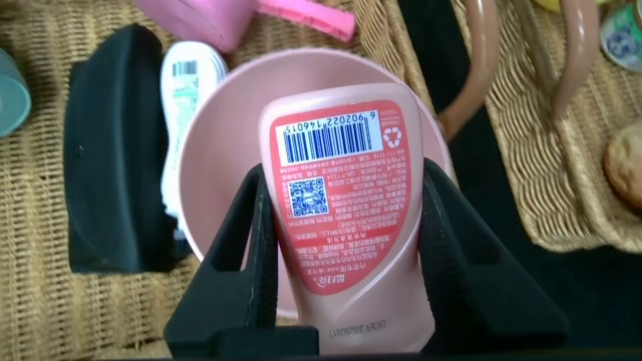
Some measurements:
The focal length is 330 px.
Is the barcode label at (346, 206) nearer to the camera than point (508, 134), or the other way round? barcode label at (346, 206)
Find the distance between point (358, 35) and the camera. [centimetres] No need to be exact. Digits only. 27
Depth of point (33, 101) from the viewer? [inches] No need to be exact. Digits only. 10
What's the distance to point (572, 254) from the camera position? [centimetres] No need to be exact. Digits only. 25
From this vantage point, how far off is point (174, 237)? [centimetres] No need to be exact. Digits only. 23
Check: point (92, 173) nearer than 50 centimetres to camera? Yes.
